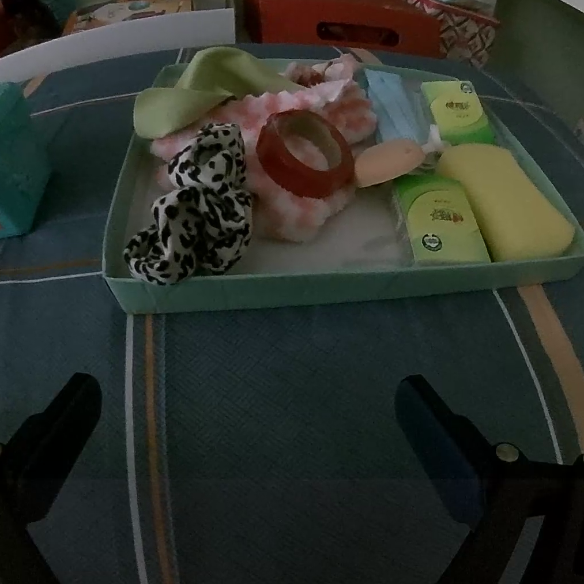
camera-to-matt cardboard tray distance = 18.0 centimetres
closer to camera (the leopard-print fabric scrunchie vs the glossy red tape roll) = the leopard-print fabric scrunchie
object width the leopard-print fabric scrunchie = 3.7 centimetres
